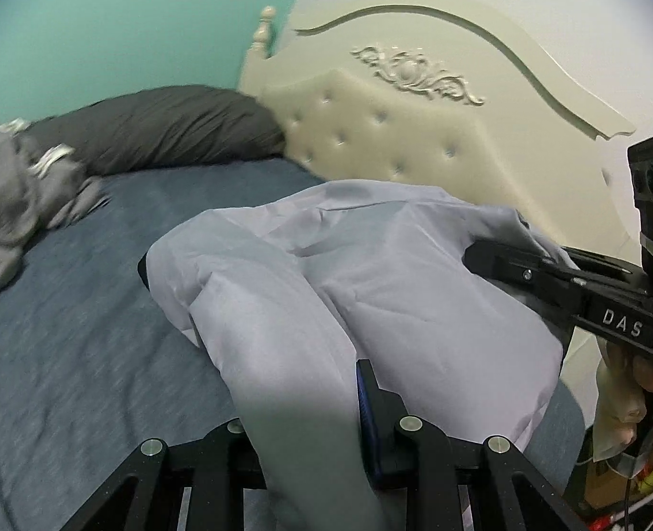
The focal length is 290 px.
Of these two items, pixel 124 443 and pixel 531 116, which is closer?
pixel 124 443

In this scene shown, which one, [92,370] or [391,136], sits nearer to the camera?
[92,370]

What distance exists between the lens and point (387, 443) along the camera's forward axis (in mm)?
63

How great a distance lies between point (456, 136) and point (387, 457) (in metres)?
0.634

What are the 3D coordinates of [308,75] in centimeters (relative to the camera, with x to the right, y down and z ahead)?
(-5.4, -59.4, 77.2)

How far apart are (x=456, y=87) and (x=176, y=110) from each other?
2.287ft

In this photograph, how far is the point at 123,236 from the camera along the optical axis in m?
0.447

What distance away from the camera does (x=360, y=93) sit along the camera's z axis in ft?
2.180

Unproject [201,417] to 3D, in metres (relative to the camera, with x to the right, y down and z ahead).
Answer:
(-0.134, 0.161, 0.261)

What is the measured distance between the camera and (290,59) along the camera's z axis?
0.815 m

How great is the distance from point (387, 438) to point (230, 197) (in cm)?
66.2

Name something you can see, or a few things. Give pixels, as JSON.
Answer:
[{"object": "lilac garment", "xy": [369, 269]}]

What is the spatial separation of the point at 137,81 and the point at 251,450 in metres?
1.171

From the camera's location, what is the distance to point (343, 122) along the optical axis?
2.372 feet

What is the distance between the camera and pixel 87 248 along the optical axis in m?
0.393

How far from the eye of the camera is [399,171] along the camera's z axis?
655 millimetres

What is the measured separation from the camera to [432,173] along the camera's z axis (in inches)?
23.50

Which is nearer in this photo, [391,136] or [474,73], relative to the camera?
[474,73]
